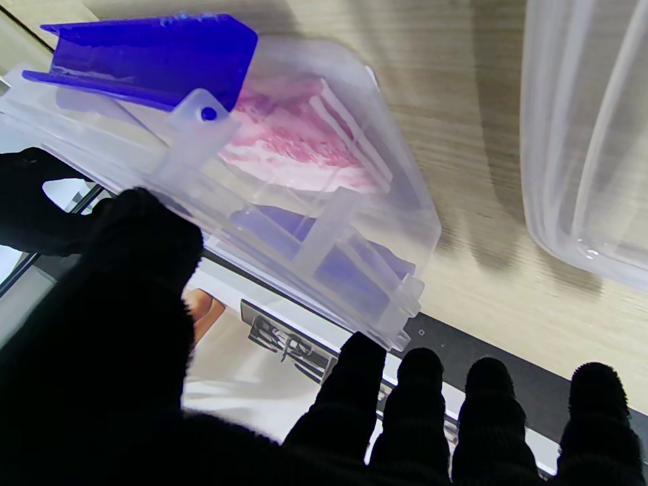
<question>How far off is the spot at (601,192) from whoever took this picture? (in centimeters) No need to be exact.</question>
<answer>9 centimeters</answer>
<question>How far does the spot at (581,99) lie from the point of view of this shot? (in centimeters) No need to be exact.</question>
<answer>7 centimeters</answer>
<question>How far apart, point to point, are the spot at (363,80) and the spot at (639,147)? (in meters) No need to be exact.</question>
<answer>0.07 meters</answer>
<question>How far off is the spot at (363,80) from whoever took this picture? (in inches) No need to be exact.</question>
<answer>4 inches</answer>
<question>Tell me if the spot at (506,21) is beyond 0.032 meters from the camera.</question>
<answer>Yes</answer>
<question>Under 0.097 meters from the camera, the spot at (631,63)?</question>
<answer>Yes</answer>
